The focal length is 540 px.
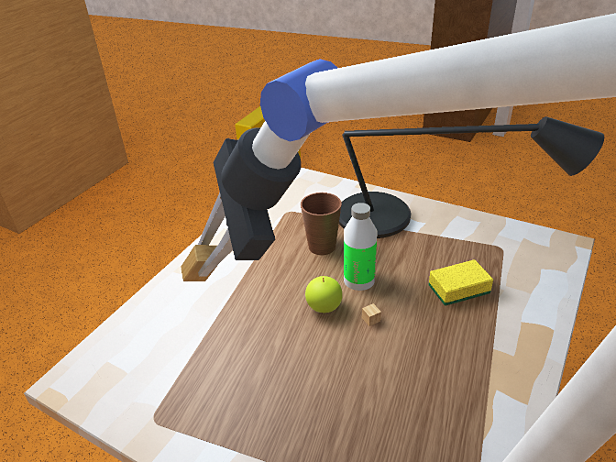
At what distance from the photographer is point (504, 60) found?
0.302 meters

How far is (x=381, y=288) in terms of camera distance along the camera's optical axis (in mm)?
965

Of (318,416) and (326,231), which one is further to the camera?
(326,231)

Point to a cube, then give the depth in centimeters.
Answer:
[371, 314], 88.4 centimeters

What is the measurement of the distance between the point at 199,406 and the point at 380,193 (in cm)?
60.4

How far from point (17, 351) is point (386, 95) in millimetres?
1837

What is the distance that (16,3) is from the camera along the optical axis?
2059 mm

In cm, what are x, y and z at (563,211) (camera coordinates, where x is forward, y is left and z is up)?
(232.2, -106.5, 8.2)

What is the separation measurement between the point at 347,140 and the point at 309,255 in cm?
23.1

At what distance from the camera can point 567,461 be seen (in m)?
0.401

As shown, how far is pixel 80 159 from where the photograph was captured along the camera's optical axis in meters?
2.526

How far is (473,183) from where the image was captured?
2.518m

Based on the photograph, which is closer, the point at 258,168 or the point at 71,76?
the point at 258,168

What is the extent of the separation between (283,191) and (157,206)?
2.064m

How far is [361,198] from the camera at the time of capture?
3.813ft

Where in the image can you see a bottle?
(359,249)

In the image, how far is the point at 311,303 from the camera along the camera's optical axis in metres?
0.898

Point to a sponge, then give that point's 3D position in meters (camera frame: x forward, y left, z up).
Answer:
[460,282], at (0.921, -0.255, -0.087)

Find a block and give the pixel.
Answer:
[196, 263]

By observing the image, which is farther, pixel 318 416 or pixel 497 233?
pixel 497 233

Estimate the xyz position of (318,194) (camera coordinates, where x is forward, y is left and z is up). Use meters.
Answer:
(1.033, -0.020, 0.069)
